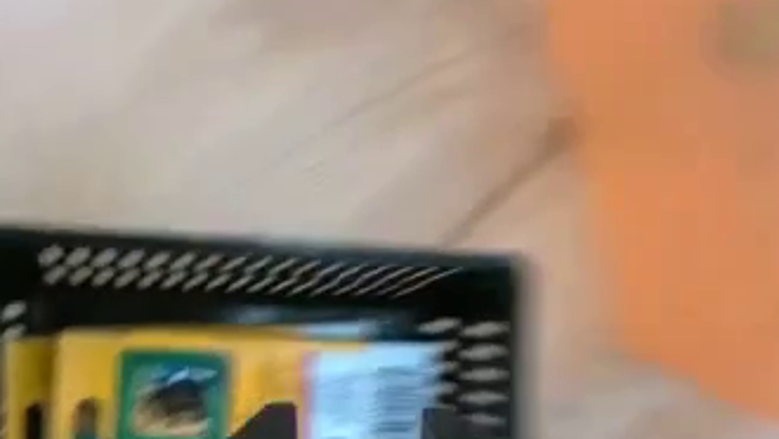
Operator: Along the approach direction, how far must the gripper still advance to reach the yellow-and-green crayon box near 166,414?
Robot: 9.8 centimeters.
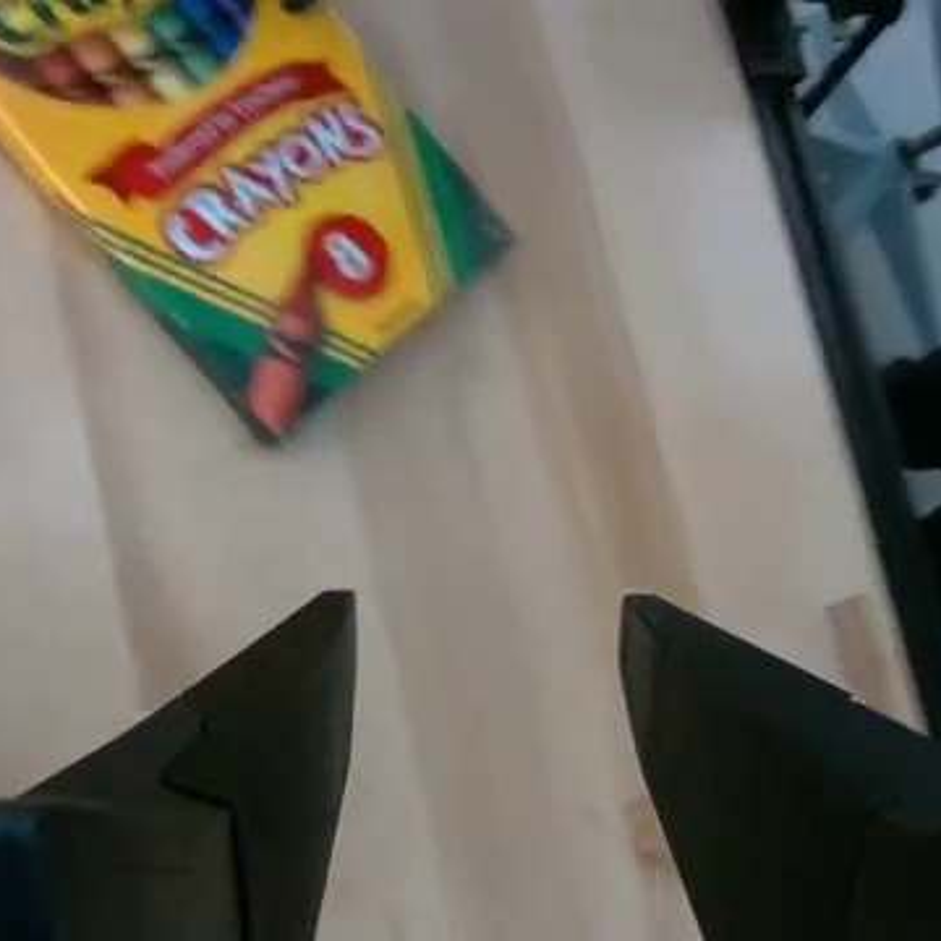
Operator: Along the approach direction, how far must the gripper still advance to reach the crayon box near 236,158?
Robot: 7.8 centimeters.
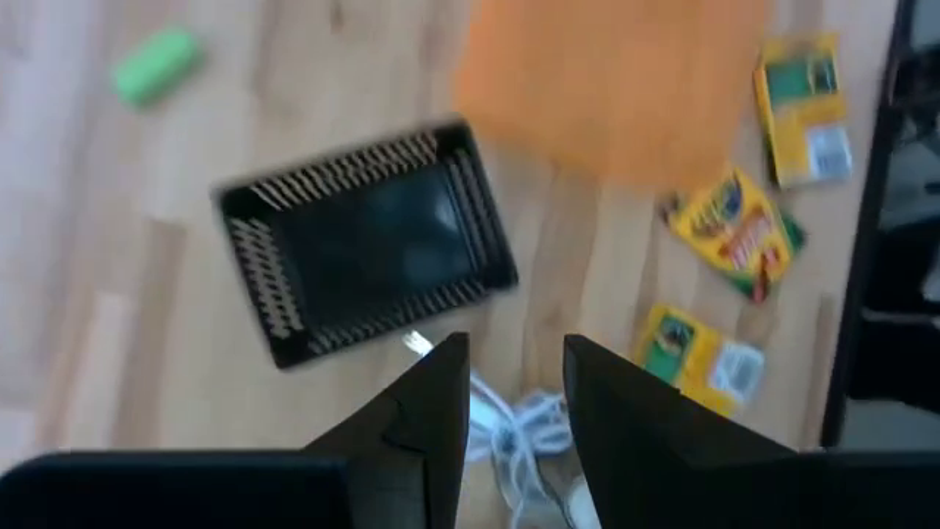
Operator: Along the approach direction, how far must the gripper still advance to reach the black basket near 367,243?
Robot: 21.8 centimeters.
